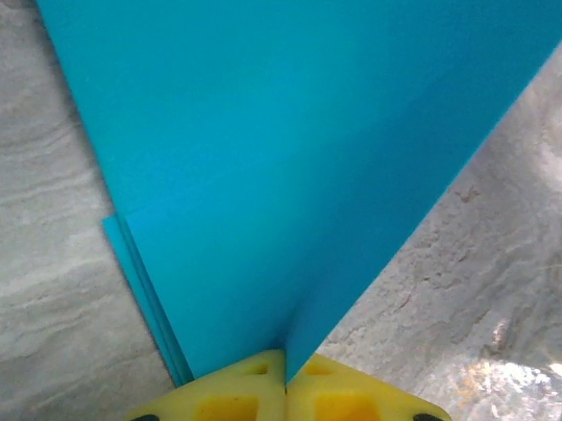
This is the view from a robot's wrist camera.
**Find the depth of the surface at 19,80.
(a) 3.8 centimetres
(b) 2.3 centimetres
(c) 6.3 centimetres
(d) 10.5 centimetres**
(c)

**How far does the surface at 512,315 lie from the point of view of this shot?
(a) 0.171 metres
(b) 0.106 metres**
(a)

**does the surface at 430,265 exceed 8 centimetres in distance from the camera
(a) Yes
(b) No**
(a)

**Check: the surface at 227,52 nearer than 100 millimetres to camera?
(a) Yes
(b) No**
(a)

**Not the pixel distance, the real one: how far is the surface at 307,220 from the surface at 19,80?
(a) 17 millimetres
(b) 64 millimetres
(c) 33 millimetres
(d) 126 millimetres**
(b)

